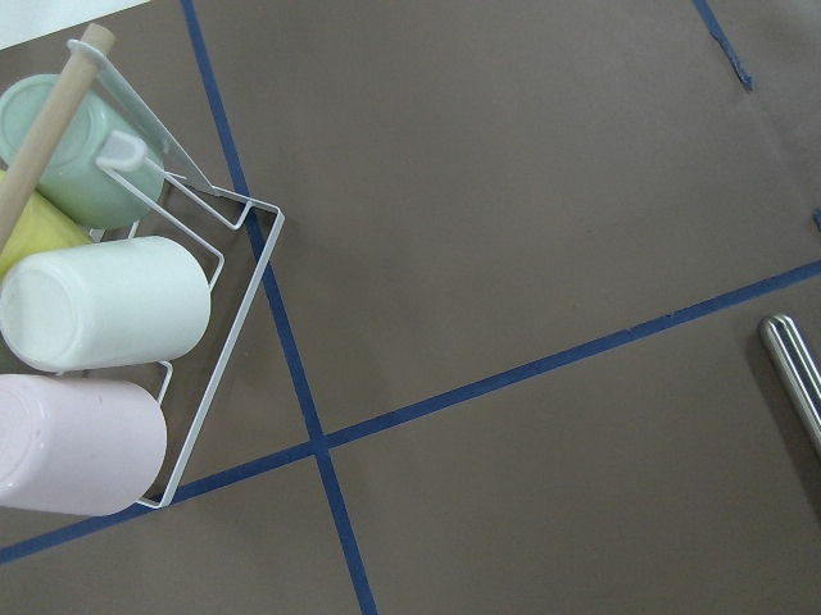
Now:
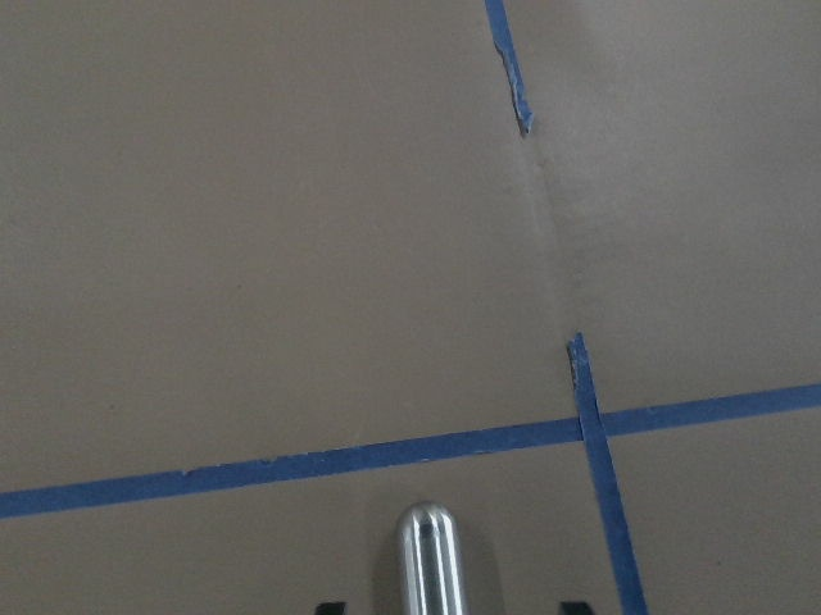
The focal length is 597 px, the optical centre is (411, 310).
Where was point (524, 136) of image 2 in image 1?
[749, 92]
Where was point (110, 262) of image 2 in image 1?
[537, 225]
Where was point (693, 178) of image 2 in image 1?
out of view
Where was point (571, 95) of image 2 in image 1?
[771, 59]
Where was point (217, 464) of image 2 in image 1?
[643, 322]
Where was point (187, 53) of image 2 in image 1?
[525, 85]
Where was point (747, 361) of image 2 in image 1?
out of view
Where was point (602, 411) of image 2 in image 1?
out of view
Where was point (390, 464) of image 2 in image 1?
[737, 302]
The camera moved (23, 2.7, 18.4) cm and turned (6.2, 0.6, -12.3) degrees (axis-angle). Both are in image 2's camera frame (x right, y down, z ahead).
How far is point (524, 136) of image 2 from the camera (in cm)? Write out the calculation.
Match in image 1: (749, 92)
Lens distortion: small
With the camera's turn undone = (749, 92) rotated by (-6.2, -0.6, 12.3) degrees = (763, 236)
Parallax in x = 763 − 524 = 239 px
Pixels from centre = 763 − 411 = 352 px
Depth = (focal length × move right − pixels from centre × move ahead) / parallax = (597 × 23 − 352 × 18.4) / 239 = (13731 − 6476.8) / 239 = 7254.2 / 239 = 30.4 cm
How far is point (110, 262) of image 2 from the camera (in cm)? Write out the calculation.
Match in image 1: (537, 225)
Lens distortion: small
With the camera's turn undone = (537, 225) rotated by (-6.2, -0.6, 12.3) degrees = (538, 318)
Parallax in x = 538 − 110 = 428 px
Pixels from centre = 538 − 411 = 127 px
Depth = (focal length × move right − pixels from centre × move ahead) / parallax = (597 × 23 − 127 × 18.4) / 428 = (13731 − 2336.8) / 428 = 11394.2 / 428 = 26.6 cm
